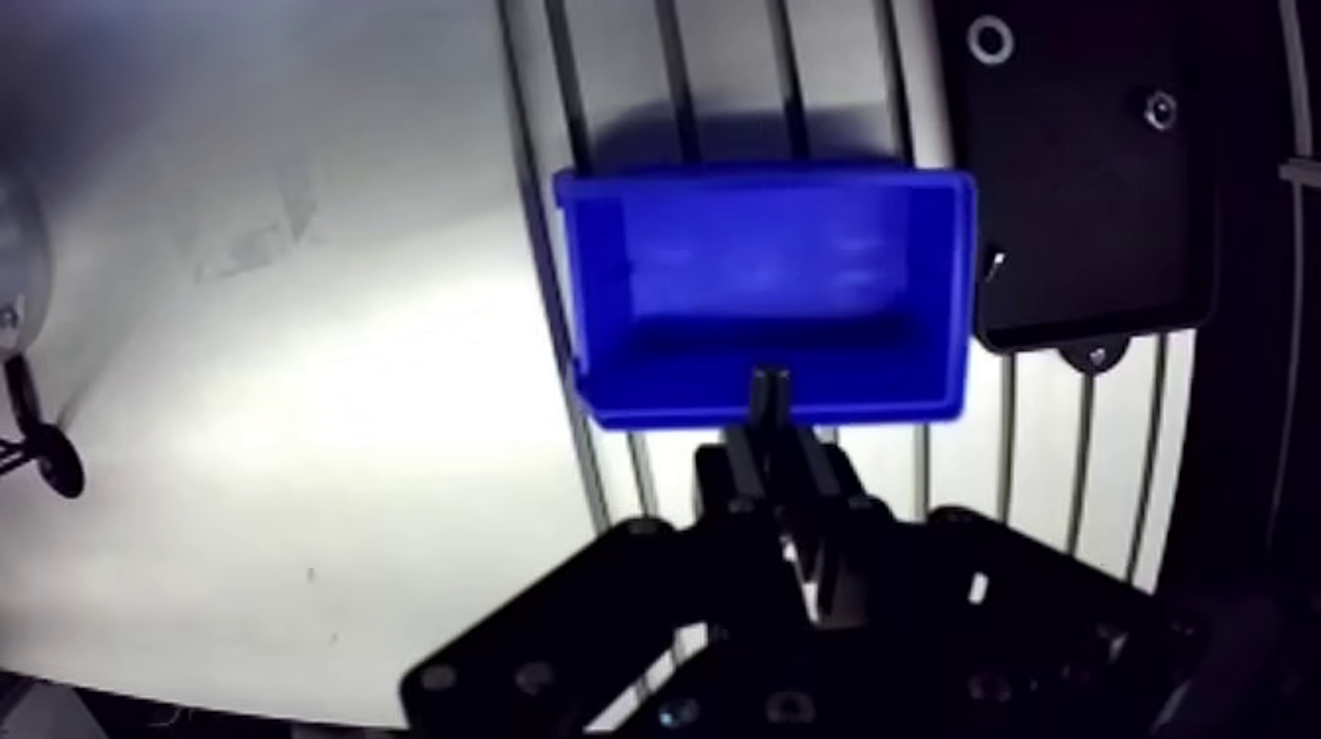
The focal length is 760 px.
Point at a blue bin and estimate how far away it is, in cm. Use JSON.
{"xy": [887, 388], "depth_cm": 31.1}
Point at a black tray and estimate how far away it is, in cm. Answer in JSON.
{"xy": [1082, 195], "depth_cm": 31.7}
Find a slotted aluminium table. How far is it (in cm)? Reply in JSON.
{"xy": [968, 456], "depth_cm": 37.7}
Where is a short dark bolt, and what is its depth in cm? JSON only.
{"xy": [771, 388], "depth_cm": 17.3}
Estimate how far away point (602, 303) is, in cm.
34.0
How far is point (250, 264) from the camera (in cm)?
36.6
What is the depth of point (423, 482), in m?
0.404
